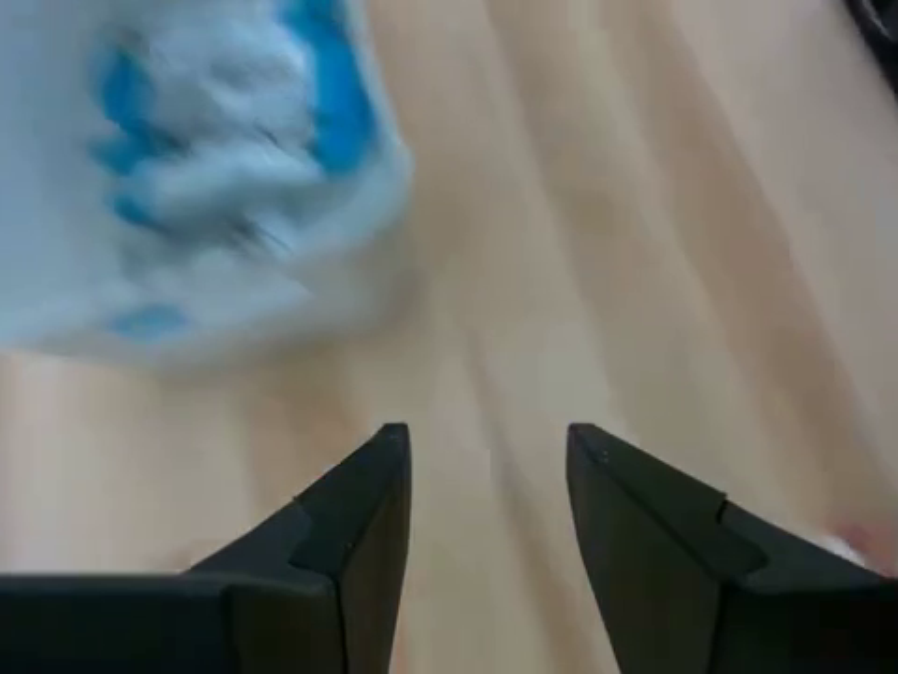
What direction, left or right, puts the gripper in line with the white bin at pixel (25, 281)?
left
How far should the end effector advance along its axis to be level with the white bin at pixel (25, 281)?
about 96 millimetres
